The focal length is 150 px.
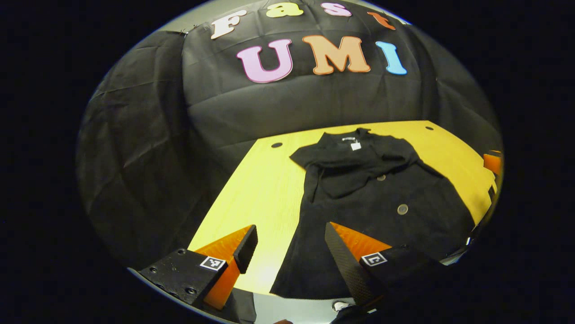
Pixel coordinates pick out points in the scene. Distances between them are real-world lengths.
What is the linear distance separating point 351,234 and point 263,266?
0.174 meters

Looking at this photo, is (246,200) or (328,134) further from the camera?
(328,134)

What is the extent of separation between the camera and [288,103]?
658 mm

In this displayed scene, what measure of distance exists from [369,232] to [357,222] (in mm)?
33

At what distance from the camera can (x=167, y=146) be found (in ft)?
1.484

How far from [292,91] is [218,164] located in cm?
68.0

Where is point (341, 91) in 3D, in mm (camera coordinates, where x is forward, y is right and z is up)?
(596, 270, 414)

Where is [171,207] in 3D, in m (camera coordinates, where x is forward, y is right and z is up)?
(0.414, -0.479, -0.204)

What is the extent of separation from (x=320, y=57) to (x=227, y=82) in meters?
0.506

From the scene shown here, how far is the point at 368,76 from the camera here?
0.510 metres

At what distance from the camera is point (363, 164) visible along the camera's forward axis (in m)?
0.313

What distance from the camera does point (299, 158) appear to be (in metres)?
0.445

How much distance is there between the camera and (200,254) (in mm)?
64

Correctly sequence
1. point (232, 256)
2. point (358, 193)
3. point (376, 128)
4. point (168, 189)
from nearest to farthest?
point (232, 256), point (358, 193), point (168, 189), point (376, 128)

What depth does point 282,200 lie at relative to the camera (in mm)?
317

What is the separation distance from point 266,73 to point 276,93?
0.143 meters

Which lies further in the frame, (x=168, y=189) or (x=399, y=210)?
(x=168, y=189)

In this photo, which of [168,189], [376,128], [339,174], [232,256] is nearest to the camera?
[232,256]

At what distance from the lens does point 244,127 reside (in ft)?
2.425

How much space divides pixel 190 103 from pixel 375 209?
3.335 ft

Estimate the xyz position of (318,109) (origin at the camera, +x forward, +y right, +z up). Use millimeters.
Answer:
(667, 157, 317)

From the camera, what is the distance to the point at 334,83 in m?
0.573

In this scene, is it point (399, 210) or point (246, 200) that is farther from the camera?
point (246, 200)
